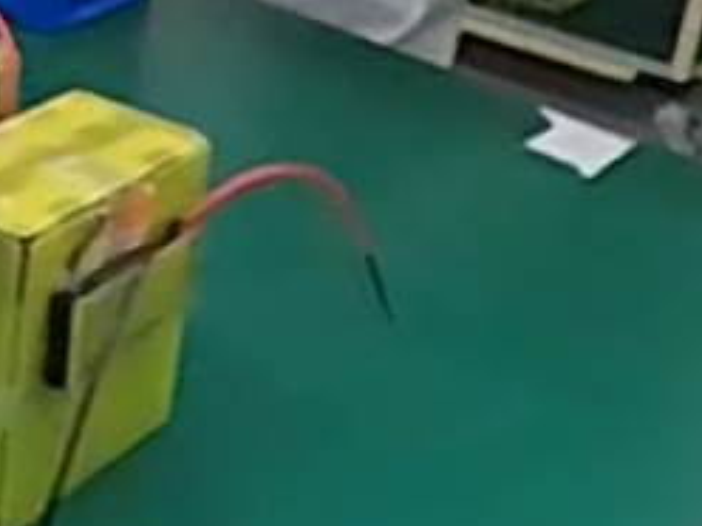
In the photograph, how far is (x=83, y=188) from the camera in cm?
80.6

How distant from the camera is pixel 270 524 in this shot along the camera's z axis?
84.4 cm

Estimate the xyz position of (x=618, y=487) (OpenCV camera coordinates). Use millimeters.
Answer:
(116, 99, 920)

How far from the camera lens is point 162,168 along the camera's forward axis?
2.782 feet

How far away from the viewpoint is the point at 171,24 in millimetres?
1365

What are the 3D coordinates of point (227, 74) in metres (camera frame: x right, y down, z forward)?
(-0.079, -0.121, 1.330)

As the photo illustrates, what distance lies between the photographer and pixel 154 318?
32.73 inches

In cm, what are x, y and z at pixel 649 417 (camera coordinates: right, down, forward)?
(14.0, 7.4, 99.9)

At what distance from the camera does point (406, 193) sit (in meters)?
1.283

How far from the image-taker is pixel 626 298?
120.9 centimetres

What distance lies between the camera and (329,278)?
3.786 feet

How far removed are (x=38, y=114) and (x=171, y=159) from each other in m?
0.058

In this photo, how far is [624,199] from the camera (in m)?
1.277
